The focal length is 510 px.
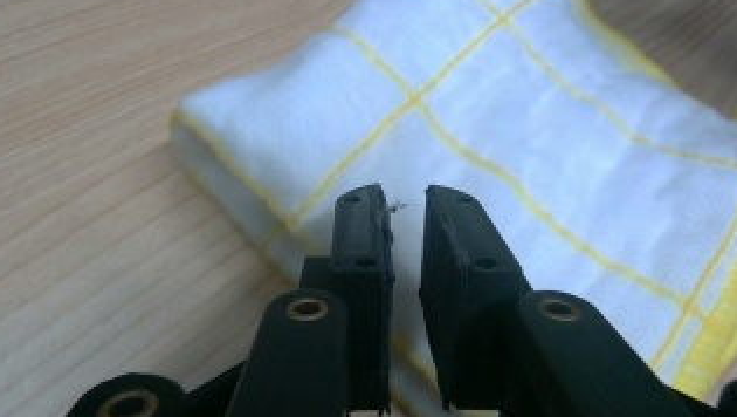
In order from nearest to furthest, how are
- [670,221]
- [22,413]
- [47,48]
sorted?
1. [22,413]
2. [670,221]
3. [47,48]

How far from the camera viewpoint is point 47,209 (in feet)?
0.403

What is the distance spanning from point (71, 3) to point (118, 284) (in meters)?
0.101

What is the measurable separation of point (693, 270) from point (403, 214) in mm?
68

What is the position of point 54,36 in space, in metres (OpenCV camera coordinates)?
(-0.096, -0.052, 0.152)

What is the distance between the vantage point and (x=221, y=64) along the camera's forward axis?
158mm

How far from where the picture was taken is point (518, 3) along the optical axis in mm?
154

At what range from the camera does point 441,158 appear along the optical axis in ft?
0.399

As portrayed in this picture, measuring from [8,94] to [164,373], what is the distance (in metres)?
0.093

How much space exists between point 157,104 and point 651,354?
0.453 ft

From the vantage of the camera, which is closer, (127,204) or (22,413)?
(22,413)

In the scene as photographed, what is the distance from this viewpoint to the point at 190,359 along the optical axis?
11.1 cm

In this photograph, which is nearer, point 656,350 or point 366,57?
point 656,350

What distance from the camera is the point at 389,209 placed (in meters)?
0.106

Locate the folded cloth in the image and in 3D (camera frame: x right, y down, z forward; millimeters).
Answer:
(515, 132), at (37, -19, 130)

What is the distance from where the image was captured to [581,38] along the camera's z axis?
0.526 ft

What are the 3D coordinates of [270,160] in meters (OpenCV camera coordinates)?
(-0.021, -0.010, 0.110)

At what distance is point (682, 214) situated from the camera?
0.124 m
